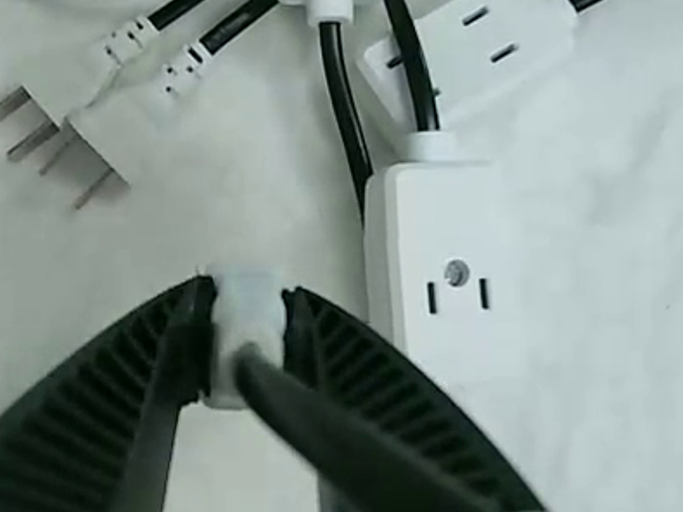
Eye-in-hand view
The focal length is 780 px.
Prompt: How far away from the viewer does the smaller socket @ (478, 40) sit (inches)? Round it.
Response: 8 inches

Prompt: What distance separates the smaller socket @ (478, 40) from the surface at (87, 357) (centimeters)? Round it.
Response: 13 centimeters

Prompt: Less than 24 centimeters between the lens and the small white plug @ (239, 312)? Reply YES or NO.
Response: YES

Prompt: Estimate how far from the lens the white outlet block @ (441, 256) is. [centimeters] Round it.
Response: 18 centimeters

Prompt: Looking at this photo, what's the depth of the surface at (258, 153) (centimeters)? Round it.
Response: 21 centimeters

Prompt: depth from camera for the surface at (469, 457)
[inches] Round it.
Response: 4 inches

